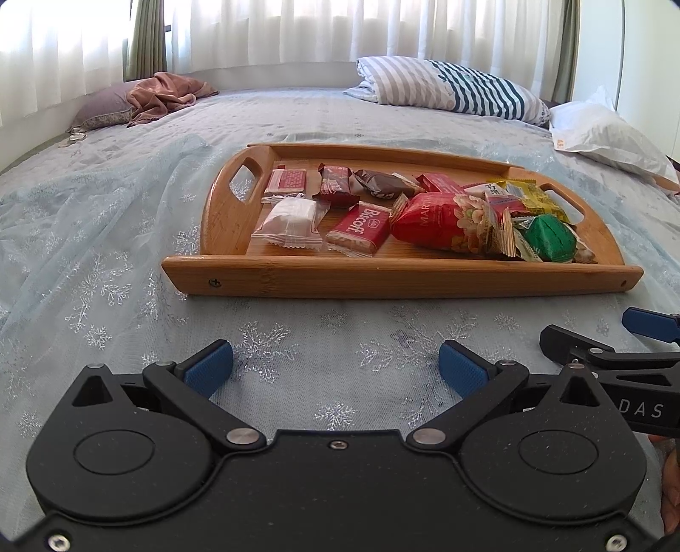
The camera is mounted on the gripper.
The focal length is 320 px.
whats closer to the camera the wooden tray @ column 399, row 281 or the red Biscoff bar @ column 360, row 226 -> the wooden tray
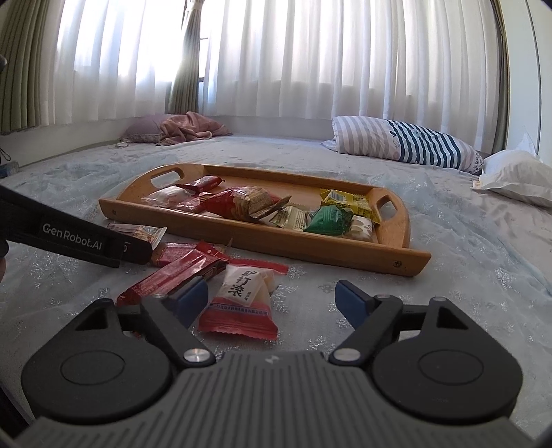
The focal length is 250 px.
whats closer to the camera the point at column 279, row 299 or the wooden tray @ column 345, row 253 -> the point at column 279, row 299
